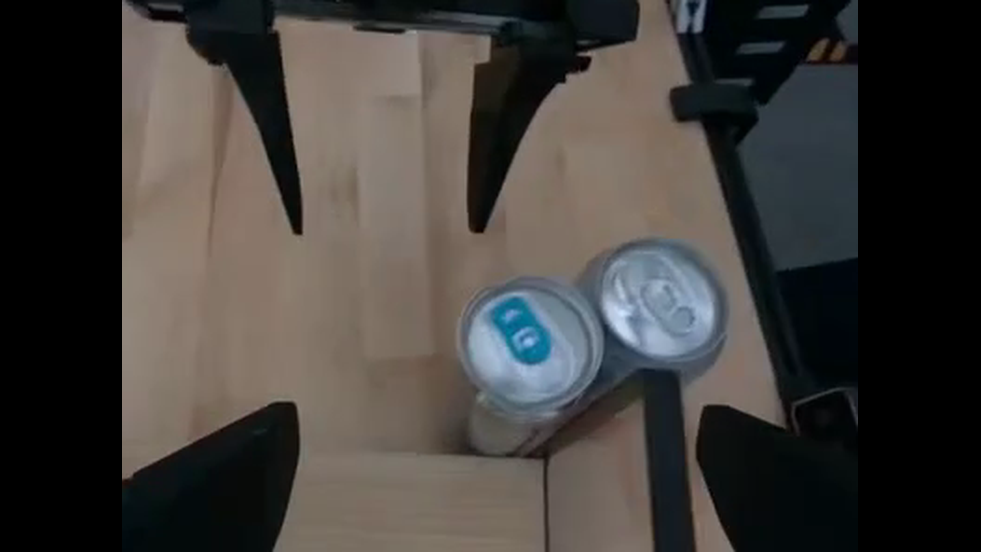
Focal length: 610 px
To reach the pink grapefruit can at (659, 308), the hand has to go right.
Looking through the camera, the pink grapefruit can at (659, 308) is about twenty-four centimetres away.
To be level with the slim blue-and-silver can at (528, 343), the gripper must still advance ten centimetres.
